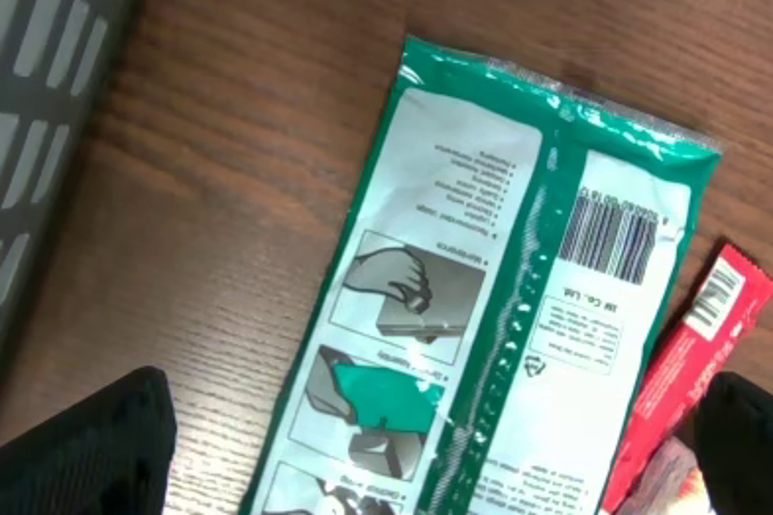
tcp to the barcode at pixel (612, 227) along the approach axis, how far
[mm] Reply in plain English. Along where the gripper points, the separation between its tips and the barcode at pixel (612, 227) is 153mm.
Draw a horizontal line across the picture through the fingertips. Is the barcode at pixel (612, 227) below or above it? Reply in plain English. The barcode at pixel (612, 227) appears above the fingertips in the picture.
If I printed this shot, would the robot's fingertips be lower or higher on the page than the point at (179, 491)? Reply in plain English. The robot's fingertips are higher in the shot.
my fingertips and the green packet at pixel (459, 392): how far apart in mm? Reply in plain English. The gap from the gripper tips to the green packet is around 161mm.
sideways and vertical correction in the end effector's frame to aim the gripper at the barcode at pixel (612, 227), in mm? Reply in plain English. In the gripper frame, pointing the fingers straight at the barcode at pixel (612, 227) calls for a shift of 74mm right and 59mm down.
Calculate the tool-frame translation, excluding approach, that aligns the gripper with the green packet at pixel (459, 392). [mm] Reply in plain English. In the gripper's own frame, pointing the fingers straight at the green packet at pixel (459, 392) calls for a shift of 11mm right and 111mm down.
